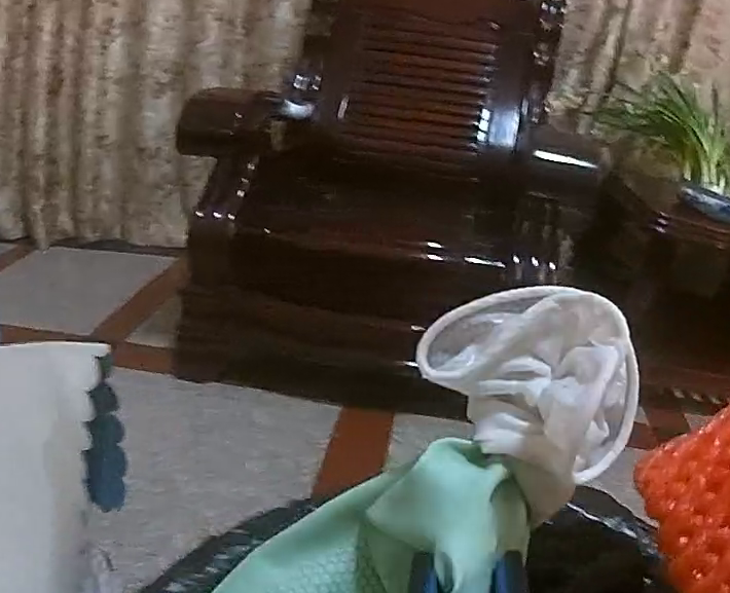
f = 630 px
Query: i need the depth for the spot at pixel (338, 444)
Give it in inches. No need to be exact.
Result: 47 inches or so.
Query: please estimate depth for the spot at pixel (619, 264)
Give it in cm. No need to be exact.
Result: The spot at pixel (619, 264) sits about 148 centimetres away.
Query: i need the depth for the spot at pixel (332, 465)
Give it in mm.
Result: About 1140 millimetres from the camera.
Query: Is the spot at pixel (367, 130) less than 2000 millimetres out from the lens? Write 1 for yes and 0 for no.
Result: 1
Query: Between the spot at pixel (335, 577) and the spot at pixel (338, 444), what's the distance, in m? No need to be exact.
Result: Around 1.11 metres.
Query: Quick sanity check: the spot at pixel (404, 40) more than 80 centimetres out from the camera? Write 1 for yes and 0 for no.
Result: 1
